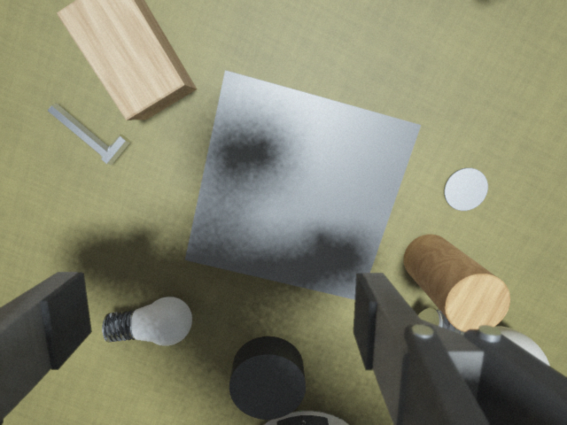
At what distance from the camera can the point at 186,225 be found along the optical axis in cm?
21.7

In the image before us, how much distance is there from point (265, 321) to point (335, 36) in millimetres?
168

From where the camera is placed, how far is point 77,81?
19.6 centimetres

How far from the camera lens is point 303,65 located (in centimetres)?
19.6

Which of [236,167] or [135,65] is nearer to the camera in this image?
[135,65]

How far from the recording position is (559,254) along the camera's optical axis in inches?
8.91

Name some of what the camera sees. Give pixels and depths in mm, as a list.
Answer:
- coin [465,189]: 213 mm
- cylinder [456,282]: 167 mm
- tile [297,186]: 207 mm
- hex key [89,137]: 197 mm
- bulb [150,323]: 205 mm
- block [128,54]: 165 mm

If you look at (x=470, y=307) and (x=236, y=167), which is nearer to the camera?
(x=470, y=307)

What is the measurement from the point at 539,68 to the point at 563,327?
0.161 meters

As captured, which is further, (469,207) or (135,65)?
(469,207)

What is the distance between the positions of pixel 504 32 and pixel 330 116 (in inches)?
3.92

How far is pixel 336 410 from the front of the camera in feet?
0.824

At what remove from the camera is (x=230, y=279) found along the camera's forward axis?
0.226m

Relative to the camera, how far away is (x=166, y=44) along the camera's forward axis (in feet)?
0.586

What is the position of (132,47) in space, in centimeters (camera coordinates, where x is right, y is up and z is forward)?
(-6.6, 7.3, 16.5)

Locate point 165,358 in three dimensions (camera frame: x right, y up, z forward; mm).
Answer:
(-75, -93, 238)

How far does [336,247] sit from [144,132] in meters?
0.124

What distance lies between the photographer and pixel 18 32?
0.622ft
